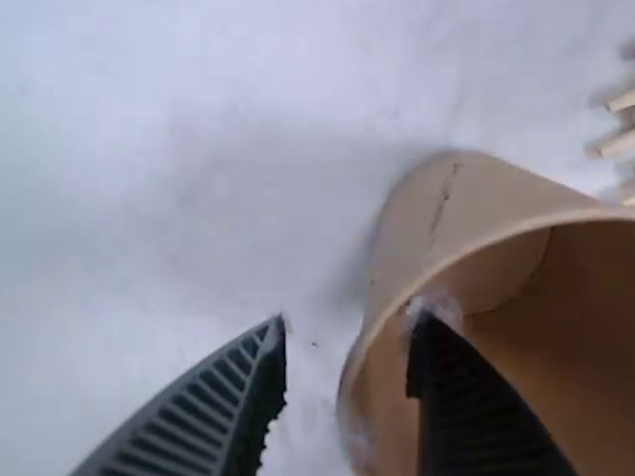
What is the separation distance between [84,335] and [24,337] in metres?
0.022

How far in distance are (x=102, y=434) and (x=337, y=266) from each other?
0.111 m

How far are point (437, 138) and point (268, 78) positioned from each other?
5.3 centimetres

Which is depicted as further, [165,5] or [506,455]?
[165,5]

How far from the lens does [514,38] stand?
0.159 m

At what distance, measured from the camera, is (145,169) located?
0.178m

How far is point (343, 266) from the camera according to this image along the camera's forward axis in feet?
0.605

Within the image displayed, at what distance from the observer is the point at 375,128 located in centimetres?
16.9

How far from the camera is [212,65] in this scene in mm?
167

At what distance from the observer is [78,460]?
217mm

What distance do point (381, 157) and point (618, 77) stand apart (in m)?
0.070

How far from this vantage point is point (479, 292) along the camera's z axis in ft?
0.582

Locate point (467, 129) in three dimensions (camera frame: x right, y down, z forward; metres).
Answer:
(0.045, -0.032, 0.168)

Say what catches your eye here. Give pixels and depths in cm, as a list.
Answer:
- paper cup (520, 261): 17.2 cm

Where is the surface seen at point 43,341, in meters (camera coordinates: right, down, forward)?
(-0.096, 0.036, 0.200)

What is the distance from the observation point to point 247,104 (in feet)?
0.557

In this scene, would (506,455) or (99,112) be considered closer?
(506,455)

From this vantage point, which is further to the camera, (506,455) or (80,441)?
(80,441)
